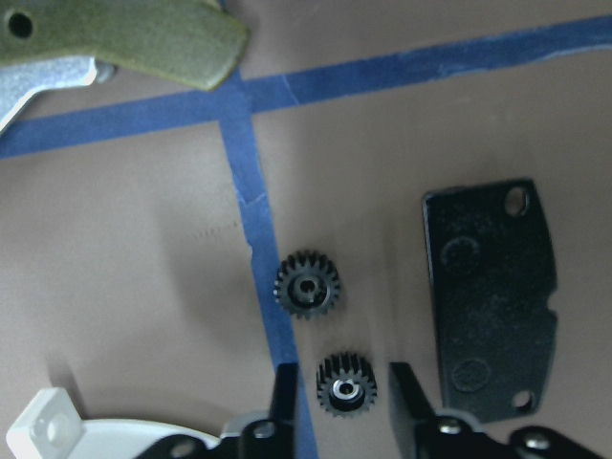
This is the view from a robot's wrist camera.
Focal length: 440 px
1. I need to know whether the gear located at <307, 284> is less than 0.03 m from the hand's fingertips. Yes or no?
No.
